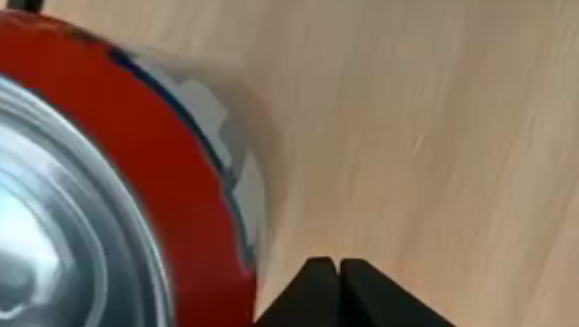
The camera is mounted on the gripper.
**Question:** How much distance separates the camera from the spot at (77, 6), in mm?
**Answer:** 170 mm

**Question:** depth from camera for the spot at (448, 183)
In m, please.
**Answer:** 0.169 m

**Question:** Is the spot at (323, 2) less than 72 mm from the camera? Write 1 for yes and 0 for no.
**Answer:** 0

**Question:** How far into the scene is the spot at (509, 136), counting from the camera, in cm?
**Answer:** 16.7 cm

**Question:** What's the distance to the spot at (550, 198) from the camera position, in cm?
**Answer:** 16.8 cm

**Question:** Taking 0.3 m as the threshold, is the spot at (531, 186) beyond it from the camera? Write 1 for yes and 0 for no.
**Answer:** 0

